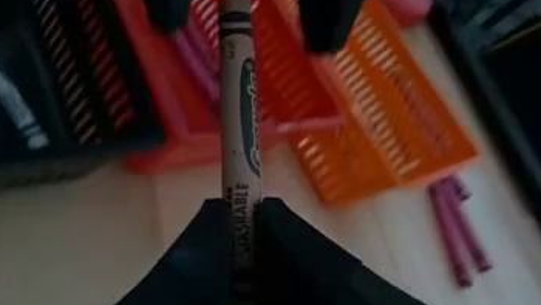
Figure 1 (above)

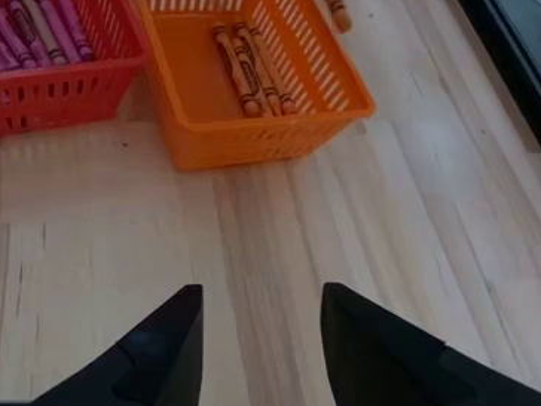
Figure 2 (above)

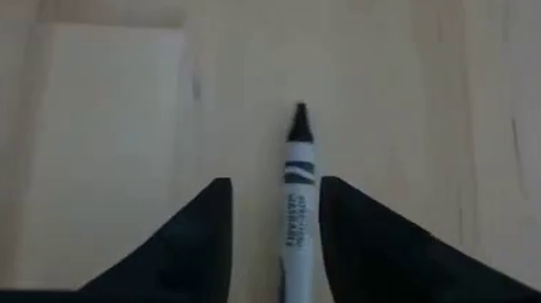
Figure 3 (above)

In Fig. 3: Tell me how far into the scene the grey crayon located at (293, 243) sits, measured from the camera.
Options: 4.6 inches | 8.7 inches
4.6 inches
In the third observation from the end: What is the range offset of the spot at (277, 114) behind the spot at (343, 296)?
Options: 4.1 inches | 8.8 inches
8.8 inches
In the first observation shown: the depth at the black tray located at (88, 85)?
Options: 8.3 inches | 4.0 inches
8.3 inches
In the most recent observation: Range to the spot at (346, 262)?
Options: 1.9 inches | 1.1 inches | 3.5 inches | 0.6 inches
3.5 inches
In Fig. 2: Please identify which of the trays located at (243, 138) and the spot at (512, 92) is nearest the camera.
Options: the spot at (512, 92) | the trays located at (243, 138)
the trays located at (243, 138)
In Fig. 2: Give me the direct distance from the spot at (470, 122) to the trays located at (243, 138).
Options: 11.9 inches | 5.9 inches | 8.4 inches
8.4 inches
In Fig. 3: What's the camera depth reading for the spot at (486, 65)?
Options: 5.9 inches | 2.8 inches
5.9 inches
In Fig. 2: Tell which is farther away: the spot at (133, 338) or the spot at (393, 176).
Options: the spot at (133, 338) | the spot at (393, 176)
the spot at (393, 176)
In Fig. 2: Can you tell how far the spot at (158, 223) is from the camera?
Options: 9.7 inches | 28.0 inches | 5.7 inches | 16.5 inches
9.7 inches
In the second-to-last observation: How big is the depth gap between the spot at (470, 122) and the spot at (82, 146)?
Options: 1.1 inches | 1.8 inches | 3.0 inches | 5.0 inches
5.0 inches
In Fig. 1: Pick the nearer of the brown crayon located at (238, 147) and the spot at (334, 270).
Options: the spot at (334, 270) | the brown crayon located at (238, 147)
the spot at (334, 270)
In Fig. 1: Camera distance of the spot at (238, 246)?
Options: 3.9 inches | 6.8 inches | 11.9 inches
3.9 inches
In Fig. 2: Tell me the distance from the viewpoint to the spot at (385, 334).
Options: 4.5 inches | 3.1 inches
3.1 inches
